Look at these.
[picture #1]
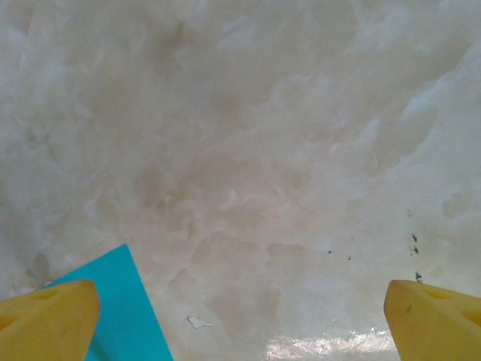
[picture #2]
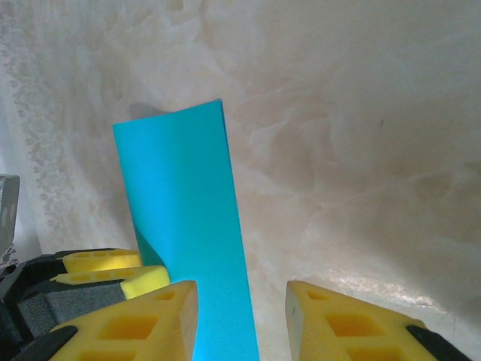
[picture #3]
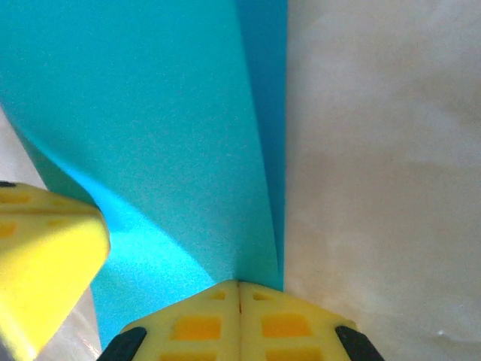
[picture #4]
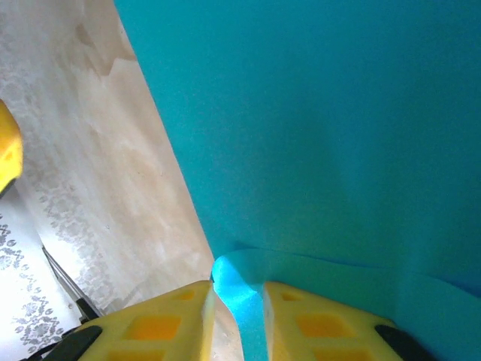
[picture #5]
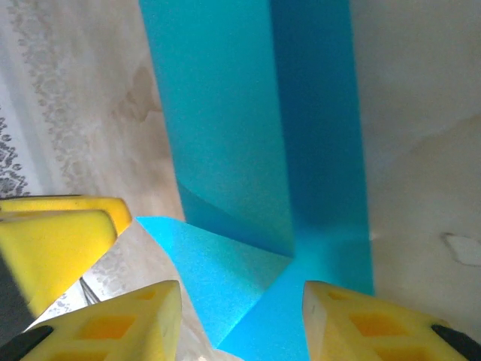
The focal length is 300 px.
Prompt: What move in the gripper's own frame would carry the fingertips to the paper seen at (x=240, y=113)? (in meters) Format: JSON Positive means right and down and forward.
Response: {"right_m": 0.00, "down_m": -0.05, "forward_m": 0.04}

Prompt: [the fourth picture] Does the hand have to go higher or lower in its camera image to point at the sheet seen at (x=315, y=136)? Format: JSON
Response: {"estimate": "up"}

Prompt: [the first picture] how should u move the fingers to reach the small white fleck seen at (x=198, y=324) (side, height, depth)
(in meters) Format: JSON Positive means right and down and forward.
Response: {"right_m": -0.02, "down_m": 0.07, "forward_m": 0.05}

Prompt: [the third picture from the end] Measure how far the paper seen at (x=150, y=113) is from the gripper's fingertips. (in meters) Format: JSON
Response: {"estimate_m": 0.06}

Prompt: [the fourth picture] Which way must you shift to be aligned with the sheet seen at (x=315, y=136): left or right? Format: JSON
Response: {"estimate": "right"}

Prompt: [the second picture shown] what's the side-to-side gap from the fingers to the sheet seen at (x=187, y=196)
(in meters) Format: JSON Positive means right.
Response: {"right_m": -0.03}

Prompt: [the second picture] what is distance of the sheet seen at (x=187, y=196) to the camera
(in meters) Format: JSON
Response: {"estimate_m": 0.17}

